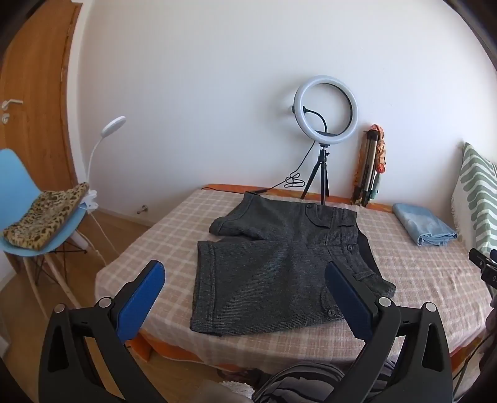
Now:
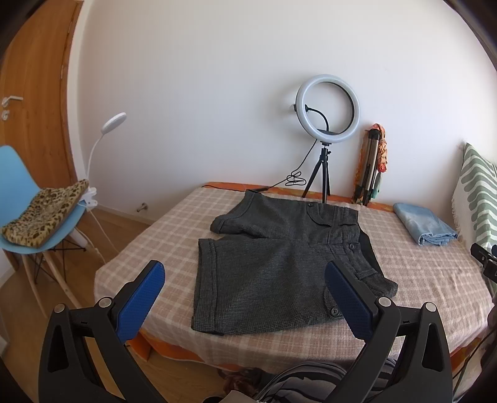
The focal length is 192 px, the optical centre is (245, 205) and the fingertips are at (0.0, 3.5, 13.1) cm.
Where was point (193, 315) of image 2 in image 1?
[192, 316]
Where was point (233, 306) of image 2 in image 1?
[230, 307]
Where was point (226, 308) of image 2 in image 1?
[223, 309]
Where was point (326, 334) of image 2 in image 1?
[323, 335]
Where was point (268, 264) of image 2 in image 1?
[266, 265]
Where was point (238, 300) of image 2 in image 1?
[236, 301]
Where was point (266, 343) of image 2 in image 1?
[264, 343]
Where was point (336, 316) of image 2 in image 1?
[334, 317]
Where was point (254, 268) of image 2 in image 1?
[252, 270]
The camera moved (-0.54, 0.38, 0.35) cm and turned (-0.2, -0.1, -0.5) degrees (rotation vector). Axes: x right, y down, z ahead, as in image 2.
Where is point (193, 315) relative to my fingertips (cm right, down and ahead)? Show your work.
Same point in image 1: (192, 316)
Lens distortion: too large to triangulate
Depth by eye ~ 26.5 cm
Right of the camera ~ -8.3 cm
Down from the camera ~ 17.7 cm
From the fingertips = (right, down, depth) - fingertips = (-8.3, 17.7, 26.5) - (0.0, 3.5, 13.1) = (-8.3, 14.2, 13.4) cm
Between the fingers? no
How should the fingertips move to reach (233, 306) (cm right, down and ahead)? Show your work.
Same point in image 1: (230, 307)
Lens distortion: too large to triangulate
Depth by eye ~ 27.9 cm
Right of the camera ~ -2.0 cm
Down from the camera ~ 16.3 cm
From the fingertips = (right, down, depth) - fingertips = (-2.0, 16.3, 27.9) - (0.0, 3.5, 13.1) = (-2.0, 12.8, 14.8) cm
Between the fingers? no
